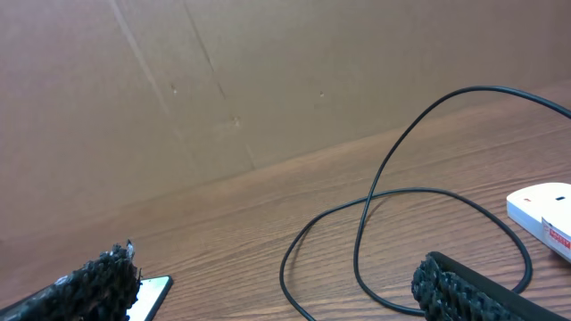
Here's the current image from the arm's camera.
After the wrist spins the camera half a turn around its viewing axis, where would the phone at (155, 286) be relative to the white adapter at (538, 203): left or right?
right
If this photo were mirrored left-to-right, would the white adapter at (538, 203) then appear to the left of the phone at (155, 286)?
yes
